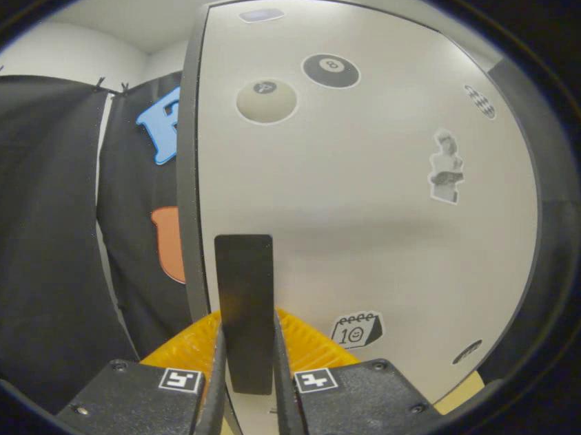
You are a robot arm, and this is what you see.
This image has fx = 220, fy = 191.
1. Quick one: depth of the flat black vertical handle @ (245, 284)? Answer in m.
0.115 metres.
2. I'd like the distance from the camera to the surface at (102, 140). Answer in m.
0.747 metres.
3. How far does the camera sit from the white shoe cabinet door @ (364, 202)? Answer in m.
0.151 metres.
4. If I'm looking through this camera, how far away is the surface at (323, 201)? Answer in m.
0.152 metres.
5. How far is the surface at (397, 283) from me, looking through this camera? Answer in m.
0.151 metres.
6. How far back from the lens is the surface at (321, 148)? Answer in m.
0.152 metres.
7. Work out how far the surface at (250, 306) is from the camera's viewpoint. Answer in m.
0.115 metres.
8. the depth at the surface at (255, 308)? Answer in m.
0.115 metres.
